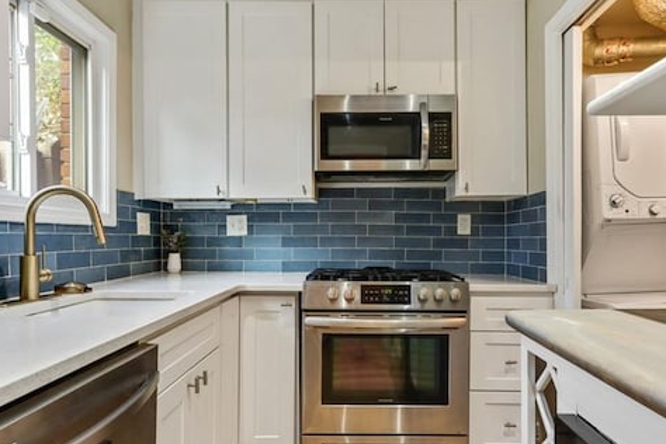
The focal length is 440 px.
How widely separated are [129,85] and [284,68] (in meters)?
0.84

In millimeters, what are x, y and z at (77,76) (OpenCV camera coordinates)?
(-1218, -693, 2211)

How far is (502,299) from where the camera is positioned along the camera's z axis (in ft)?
6.72

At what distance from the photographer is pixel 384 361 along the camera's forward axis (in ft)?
6.62

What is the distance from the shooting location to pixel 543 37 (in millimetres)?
2190

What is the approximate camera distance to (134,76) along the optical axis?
8.21 ft

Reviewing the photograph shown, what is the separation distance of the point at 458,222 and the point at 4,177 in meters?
2.21

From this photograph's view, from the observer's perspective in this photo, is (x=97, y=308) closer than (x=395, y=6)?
Yes

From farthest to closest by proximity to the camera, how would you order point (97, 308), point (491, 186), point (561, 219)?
point (491, 186) > point (561, 219) > point (97, 308)

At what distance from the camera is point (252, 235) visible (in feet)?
9.01

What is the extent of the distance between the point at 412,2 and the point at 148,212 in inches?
74.8

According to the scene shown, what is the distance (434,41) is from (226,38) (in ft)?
3.72

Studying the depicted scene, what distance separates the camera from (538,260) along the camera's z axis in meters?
2.20

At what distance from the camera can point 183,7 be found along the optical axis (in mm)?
2506

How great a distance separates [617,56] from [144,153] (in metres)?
2.59

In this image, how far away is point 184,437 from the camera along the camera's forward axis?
144cm

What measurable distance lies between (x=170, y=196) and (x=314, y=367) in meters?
1.23

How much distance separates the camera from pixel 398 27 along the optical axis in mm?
2431

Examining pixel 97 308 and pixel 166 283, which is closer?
pixel 97 308

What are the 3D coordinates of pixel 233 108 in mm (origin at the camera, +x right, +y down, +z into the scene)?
(-538, -617, 2479)

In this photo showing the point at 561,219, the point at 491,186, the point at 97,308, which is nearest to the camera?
the point at 97,308

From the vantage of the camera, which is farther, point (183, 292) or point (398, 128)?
point (398, 128)

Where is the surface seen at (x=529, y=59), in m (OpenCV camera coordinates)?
(1.06, -0.87, 2.36)
